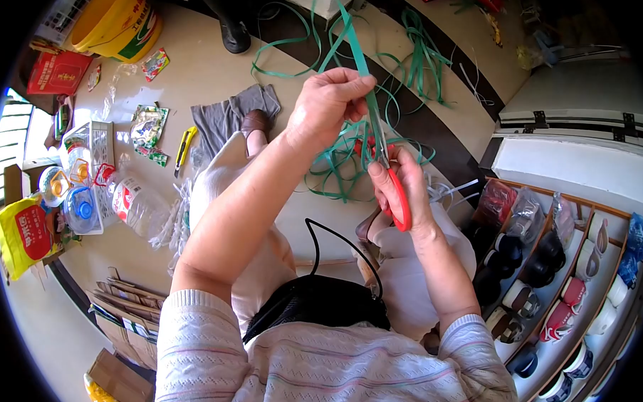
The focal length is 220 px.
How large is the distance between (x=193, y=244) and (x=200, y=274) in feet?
0.113

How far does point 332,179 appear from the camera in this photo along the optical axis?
2.353 feet

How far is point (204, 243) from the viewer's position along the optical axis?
20.8cm

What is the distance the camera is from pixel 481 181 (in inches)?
31.78

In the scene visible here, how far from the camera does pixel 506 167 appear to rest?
2.115 ft

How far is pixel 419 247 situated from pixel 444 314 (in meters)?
0.141

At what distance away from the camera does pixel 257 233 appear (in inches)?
9.32

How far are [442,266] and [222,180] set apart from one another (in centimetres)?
33.3

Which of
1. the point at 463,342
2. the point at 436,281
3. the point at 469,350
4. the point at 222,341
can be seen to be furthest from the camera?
the point at 436,281

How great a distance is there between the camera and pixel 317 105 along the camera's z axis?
20.5 centimetres

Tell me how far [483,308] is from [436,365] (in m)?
0.802

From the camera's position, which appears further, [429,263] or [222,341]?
[429,263]

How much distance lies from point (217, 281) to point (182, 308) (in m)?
0.061

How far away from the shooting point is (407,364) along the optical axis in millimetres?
185

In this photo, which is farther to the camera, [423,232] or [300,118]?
[423,232]

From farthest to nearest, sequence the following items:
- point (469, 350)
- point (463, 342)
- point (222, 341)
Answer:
point (463, 342), point (469, 350), point (222, 341)

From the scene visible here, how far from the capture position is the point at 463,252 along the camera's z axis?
1.141 feet

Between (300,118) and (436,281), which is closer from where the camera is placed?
(300,118)

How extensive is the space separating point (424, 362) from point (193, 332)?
24.3cm

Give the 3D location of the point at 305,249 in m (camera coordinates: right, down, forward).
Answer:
(-0.058, 0.178, 0.793)

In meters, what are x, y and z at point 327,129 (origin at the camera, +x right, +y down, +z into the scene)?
(0.006, -0.075, 0.223)

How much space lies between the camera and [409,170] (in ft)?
0.858

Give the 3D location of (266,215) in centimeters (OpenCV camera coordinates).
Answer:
(-5.9, 1.6, 23.3)
